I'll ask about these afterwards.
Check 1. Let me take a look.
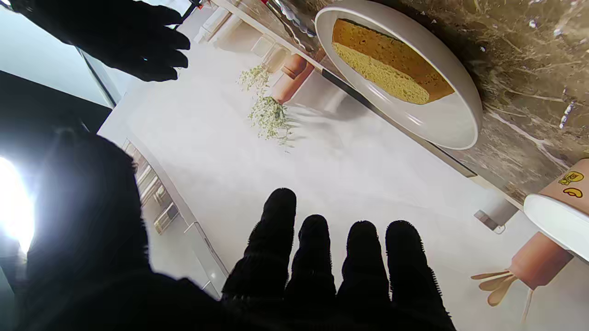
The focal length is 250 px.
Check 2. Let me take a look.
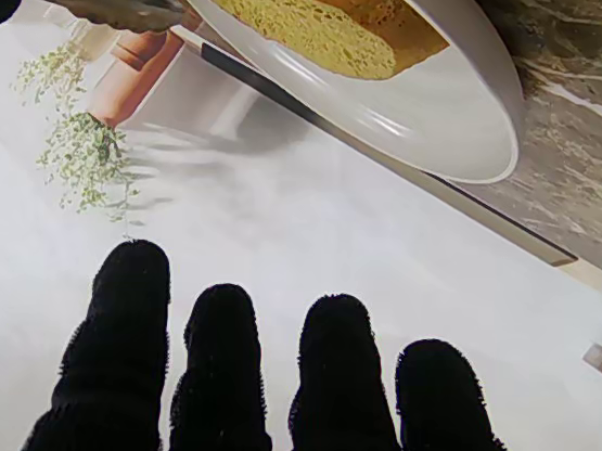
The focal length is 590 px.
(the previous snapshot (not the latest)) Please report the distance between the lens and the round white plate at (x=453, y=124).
30.7 centimetres.
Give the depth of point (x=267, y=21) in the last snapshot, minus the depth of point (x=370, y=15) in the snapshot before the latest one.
12.2 centimetres.
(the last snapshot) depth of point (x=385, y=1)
26.6 centimetres.
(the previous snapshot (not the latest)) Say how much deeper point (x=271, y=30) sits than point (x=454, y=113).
35.8 centimetres.
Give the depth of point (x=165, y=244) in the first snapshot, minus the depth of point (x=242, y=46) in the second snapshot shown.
42.7 centimetres.
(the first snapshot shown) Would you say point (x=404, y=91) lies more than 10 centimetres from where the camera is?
Yes.
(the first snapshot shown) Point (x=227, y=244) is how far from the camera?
77.8 centimetres.
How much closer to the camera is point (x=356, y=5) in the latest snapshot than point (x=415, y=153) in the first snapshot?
36.5 centimetres.
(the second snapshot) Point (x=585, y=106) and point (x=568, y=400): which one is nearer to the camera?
Point (x=585, y=106).
